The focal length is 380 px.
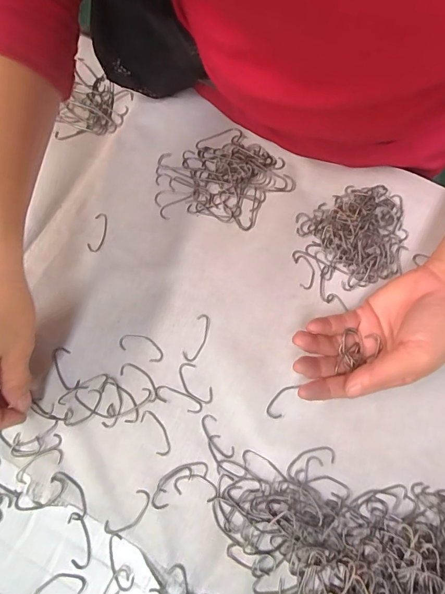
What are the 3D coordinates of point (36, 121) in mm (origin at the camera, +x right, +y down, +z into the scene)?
(-128, -121, 261)

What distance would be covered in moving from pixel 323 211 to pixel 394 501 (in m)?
0.240

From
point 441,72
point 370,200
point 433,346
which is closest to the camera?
point 441,72

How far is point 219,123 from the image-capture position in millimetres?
367

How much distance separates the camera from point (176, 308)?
32.1 cm

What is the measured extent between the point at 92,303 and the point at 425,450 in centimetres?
29.2

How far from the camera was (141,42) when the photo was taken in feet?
1.070

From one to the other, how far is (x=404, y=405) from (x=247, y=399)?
123mm

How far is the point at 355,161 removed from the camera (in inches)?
13.53

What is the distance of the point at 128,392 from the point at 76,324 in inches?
2.87

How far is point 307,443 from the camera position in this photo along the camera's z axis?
29.2 centimetres

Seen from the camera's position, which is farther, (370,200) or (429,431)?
(370,200)

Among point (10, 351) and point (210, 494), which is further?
point (210, 494)

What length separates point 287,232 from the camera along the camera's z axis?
0.339 meters

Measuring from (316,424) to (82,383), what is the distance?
0.621ft

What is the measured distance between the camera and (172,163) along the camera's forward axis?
1.178 ft

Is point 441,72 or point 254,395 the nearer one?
point 441,72

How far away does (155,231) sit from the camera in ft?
1.128

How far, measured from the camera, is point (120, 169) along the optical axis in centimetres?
35.8

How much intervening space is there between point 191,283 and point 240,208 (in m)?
0.084

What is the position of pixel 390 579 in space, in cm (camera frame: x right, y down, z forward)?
(11.6, 19.5, 26.2)

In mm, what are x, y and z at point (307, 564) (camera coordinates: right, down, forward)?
(61, 192, 272)

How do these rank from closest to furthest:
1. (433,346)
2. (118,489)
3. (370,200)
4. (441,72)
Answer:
1. (441,72)
2. (433,346)
3. (118,489)
4. (370,200)
